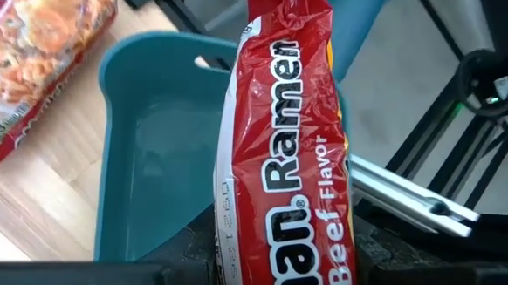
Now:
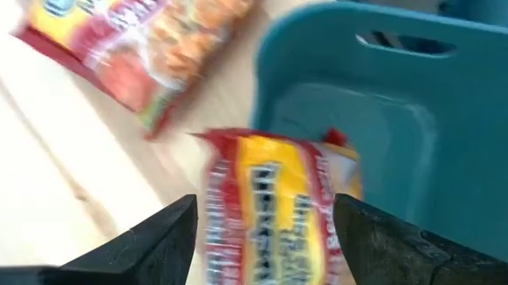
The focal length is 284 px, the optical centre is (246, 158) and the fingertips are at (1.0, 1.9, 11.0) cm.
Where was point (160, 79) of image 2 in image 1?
out of view
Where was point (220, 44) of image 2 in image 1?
[63, 66]
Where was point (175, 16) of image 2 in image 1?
[6, 39]
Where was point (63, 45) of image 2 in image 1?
out of view
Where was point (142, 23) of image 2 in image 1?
out of view
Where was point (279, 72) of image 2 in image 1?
[128, 91]
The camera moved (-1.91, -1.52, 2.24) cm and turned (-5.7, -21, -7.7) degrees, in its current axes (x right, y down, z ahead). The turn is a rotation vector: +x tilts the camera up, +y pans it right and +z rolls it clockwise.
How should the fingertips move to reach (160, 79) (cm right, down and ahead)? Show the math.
Match in image 1: out of view, so can't triangulate
Depth by eye ≈ 16.5 cm
Right of the camera = (x − centre x) × depth / focal length = (160 − 246) × 16.5 / 284 = -5.0 cm
Down from the camera = (y − centre y) × depth / focal length = (79 − 158) × 16.5 / 284 = -4.6 cm
From the fingertips = (right, down, depth) − fingertips = (-5.0, -4.6, 16.5) − (1.0, 1.9, 11.0) = (-6.0, -6.5, 5.5) cm
Would closing now pinch that exact spot? no
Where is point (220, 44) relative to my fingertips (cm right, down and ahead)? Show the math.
Match in image 1: (63, 66)
Lens distortion: small, but the point shifts too little to triangulate reliably
Depth by eye ≈ 16.9 cm
Right of the camera = (x − centre x) × depth / focal length = (220 − 246) × 16.9 / 284 = -1.5 cm
Down from the camera = (y − centre y) × depth / focal length = (44 − 158) × 16.9 / 284 = -6.8 cm
From the fingertips = (right, down, depth) − fingertips = (-1.5, -6.8, 16.9) − (1.0, 1.9, 11.0) = (-2.5, -8.7, 5.9) cm
Would closing now pinch that exact spot? no
